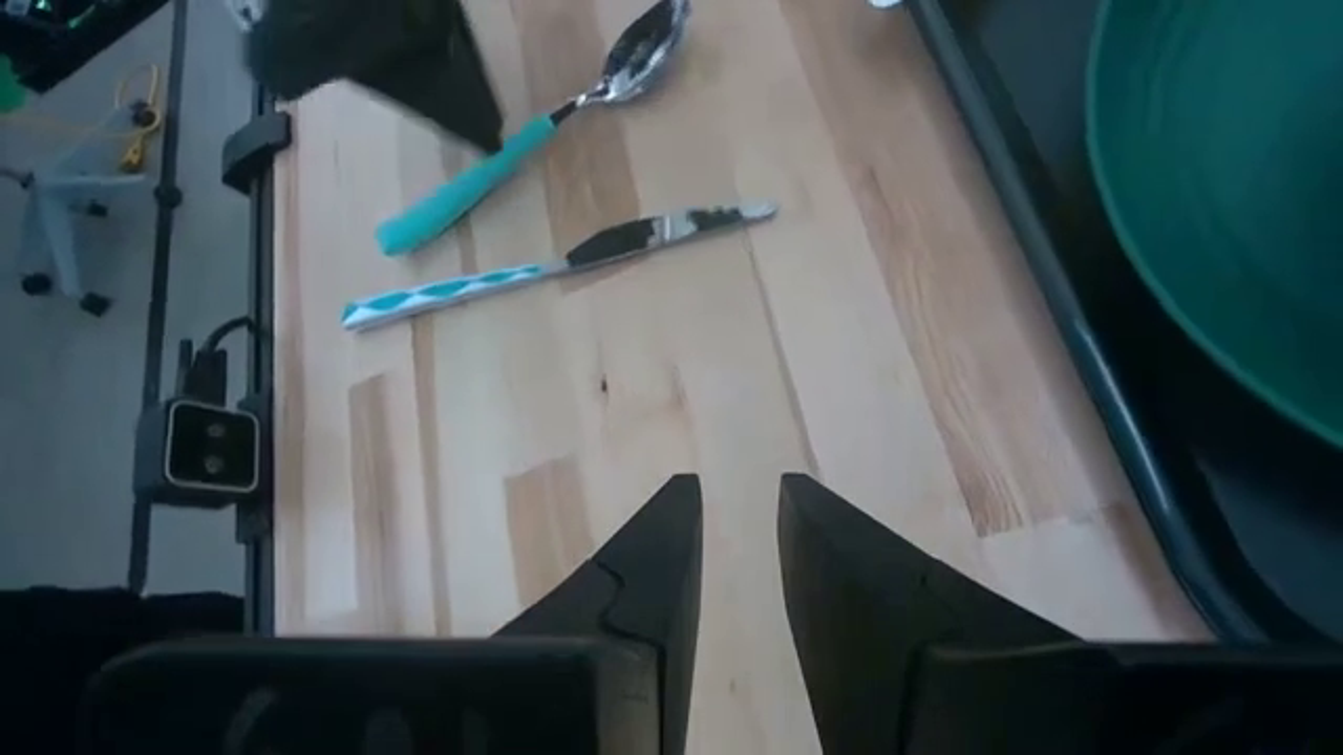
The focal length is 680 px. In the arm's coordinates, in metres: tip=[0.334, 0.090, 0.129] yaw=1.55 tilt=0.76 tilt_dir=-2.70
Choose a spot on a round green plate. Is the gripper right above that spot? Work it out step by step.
Round green plate: pixel (1213, 76)
Where the gripper would land: (866, 552)
Gap right in the picture ≈ 0.124 m
Gap up in the picture ≈ 0.147 m
Picture right, in the arm's axes = (cos(yaw), sin(yaw)) = (cos(1.55), sin(1.55)) = (0.021, 1.000)
Picture up, in the arm's axes = (-sin(yaw), cos(yaw)) = (-1.000, 0.021)
Move = gap right × picture right + gap up × picture up = 0.124 × (0.021, 1.000) + 0.147 × (-1.000, 0.021) = (-0.144, 0.127) m
New position = tip + move = (0.334, 0.090) + (-0.144, 0.127) = (0.190, 0.217) m
Distance to move = √((-0.144)² + 0.127²) = 0.192 m
Lined up (within 0.02 m)? 0.192 ≥ 0.02, so no
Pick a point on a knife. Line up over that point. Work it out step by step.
Knife: pixel (645, 233)
Where the gripper would land: (866, 552)
Gap right in the picture ≈ -0.084 m
Gap up in the picture ≈ 0.139 m
Picture right, in the arm's axes = (cos(yaw), sin(yaw)) = (cos(1.55), sin(1.55)) = (0.021, 1.000)
Picture up, in the arm's axes = (-sin(yaw), cos(yaw)) = (-1.000, 0.021)
Move = gap right × picture right + gap up × picture up = -0.084 × (0.021, 1.000) + 0.139 × (-1.000, 0.021) = (-0.141, -0.081) m
New position = tip + move = (0.334, 0.090) + (-0.141, -0.081) = (0.193, 0.009) m
Distance to move = √((-0.141)² + (-0.081)²) = 0.163 m
Lined up to begin with (within 0.02 m)? 0.163 ≥ 0.02, so no
